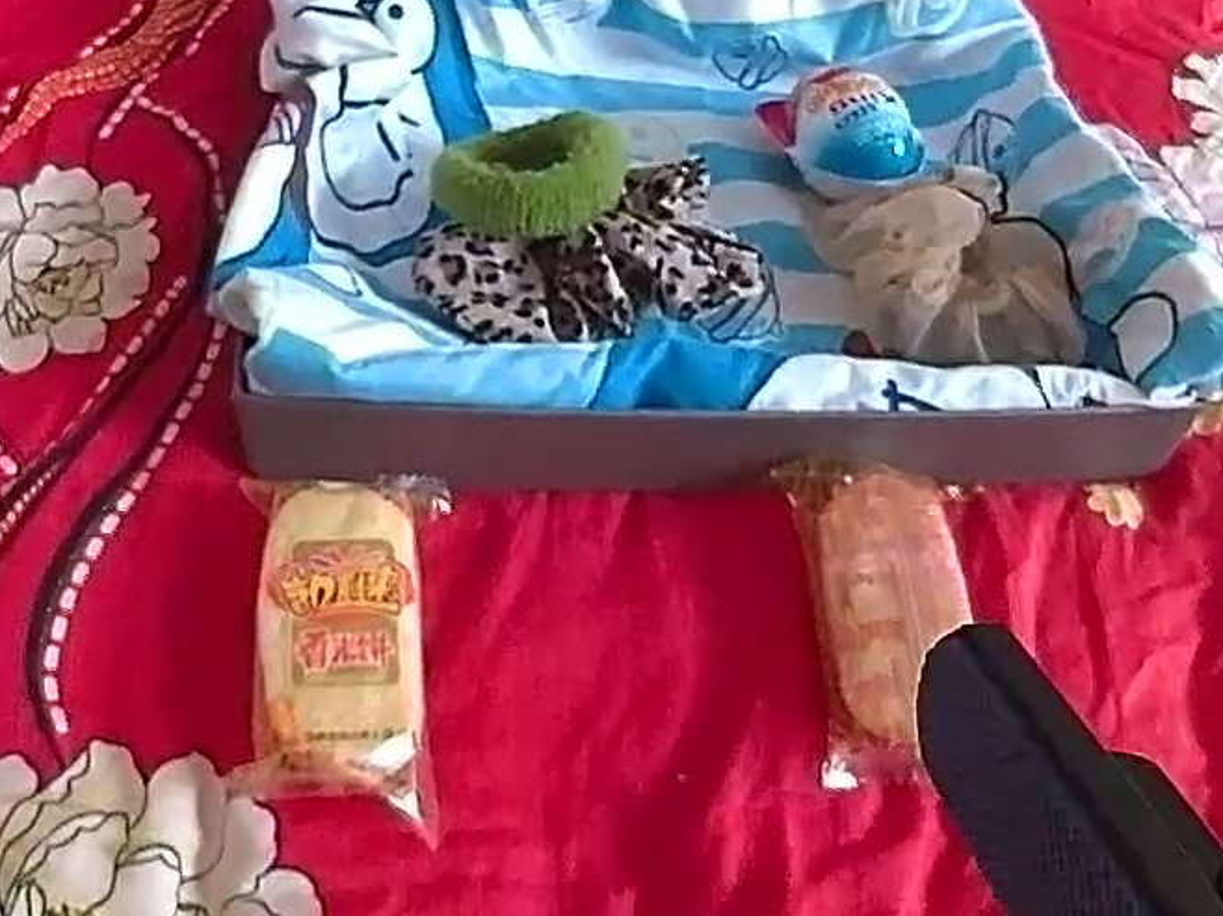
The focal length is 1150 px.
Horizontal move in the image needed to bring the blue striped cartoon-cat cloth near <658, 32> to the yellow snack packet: left.
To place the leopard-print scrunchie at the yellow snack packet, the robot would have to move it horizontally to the left in the image.
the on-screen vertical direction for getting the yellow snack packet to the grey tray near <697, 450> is up
